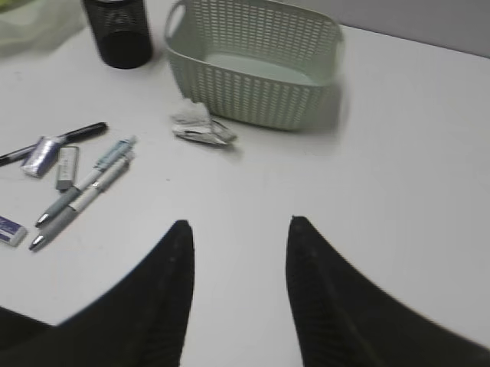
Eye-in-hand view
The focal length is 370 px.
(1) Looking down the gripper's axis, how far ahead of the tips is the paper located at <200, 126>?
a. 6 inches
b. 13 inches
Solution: b. 13 inches
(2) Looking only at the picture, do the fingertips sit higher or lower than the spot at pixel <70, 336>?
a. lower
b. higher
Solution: b. higher
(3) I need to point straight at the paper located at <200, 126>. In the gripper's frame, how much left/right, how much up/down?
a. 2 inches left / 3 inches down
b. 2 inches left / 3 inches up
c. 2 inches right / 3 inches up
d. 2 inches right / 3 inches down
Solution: a. 2 inches left / 3 inches down
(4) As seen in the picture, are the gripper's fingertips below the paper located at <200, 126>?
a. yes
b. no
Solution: a. yes
